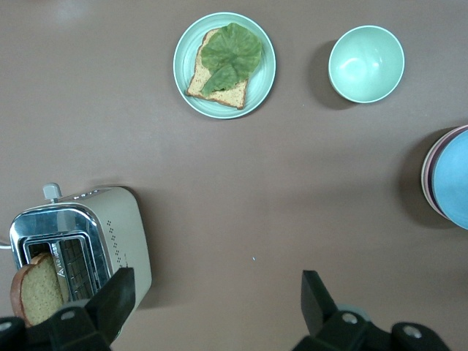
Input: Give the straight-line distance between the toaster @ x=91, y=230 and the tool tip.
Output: 0.353 meters
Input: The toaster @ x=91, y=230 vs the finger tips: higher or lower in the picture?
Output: higher
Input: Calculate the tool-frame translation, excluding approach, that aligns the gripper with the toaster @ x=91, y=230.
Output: 0.217 meters left / 0.044 meters down
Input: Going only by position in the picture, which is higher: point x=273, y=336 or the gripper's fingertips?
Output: the gripper's fingertips
